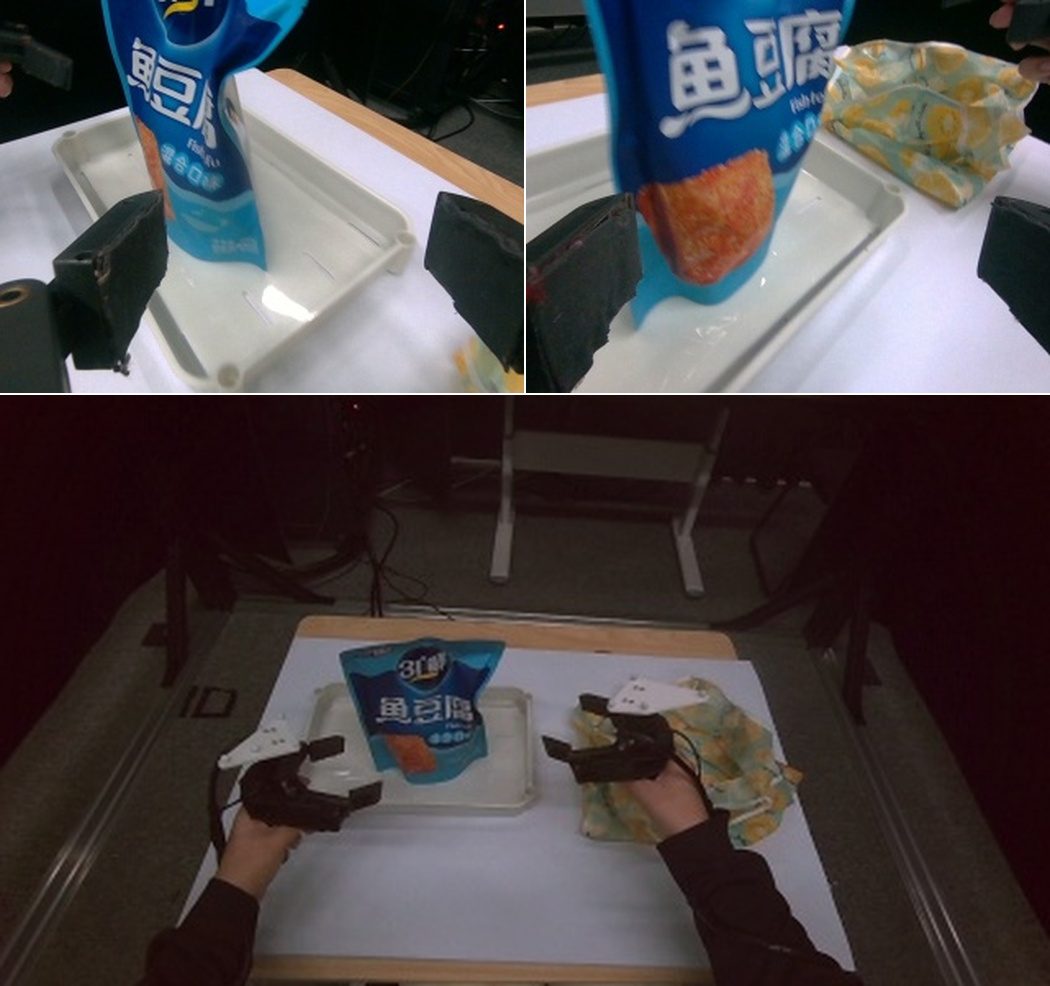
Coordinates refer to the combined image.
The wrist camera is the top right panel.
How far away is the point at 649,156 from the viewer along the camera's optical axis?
136mm

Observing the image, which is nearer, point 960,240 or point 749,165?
point 749,165

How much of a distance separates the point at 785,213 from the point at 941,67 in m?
0.364

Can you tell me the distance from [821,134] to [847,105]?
0.044m

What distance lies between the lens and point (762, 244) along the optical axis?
227mm

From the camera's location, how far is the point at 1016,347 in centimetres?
25.4

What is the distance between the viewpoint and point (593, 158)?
0.267m

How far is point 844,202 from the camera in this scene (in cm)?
32.6

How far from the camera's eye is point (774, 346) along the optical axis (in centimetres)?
18.7

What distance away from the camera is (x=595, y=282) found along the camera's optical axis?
0.070 meters

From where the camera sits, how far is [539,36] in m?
1.750

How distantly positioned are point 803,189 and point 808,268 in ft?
0.289

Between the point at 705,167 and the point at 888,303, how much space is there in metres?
0.176

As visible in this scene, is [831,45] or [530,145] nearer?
[831,45]

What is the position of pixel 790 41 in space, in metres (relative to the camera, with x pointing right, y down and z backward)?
(0.001, -0.072, -0.165)

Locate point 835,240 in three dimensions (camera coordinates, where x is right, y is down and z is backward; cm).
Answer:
(3.9, 3.5, -29.0)

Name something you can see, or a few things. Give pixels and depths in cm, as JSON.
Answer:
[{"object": "pouch", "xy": [708, 148], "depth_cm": 14.8}]

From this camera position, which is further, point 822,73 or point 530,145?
point 530,145
